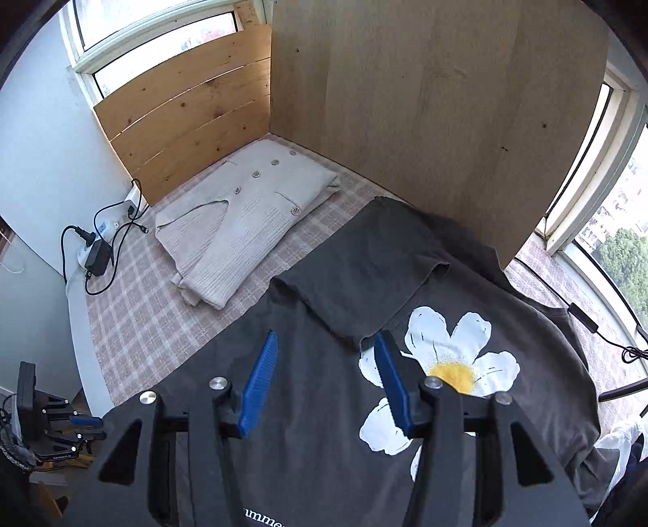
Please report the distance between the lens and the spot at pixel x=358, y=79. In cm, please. I'd estimate 27.4 centimeters.
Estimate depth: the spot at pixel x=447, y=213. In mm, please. It's 323 millimeters away.
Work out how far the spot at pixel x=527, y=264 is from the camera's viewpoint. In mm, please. It's 300 millimeters away.
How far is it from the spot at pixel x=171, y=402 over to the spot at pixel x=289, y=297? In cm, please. Around 21.3 centimeters, point to point.
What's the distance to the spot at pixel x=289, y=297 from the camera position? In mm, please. Maybe 275 millimeters.
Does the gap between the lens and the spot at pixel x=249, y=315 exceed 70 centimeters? Nope
